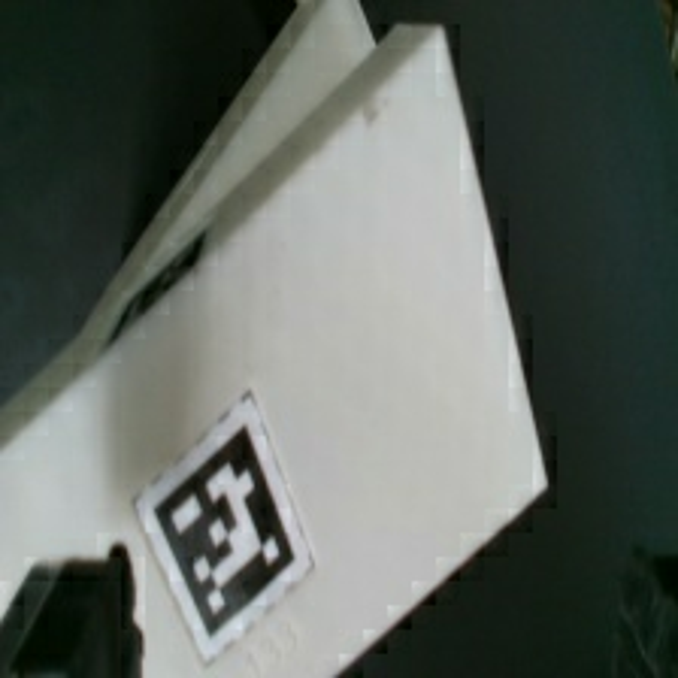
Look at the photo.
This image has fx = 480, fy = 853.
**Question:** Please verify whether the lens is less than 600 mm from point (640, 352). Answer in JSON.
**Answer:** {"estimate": true}

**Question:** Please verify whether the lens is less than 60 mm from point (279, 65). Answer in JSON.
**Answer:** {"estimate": false}

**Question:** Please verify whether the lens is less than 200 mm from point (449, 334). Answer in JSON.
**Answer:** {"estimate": true}

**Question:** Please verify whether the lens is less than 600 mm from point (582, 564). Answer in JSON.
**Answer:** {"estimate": true}

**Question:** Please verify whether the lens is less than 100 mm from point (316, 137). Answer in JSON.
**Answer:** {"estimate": true}

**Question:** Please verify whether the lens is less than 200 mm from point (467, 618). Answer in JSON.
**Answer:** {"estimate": false}

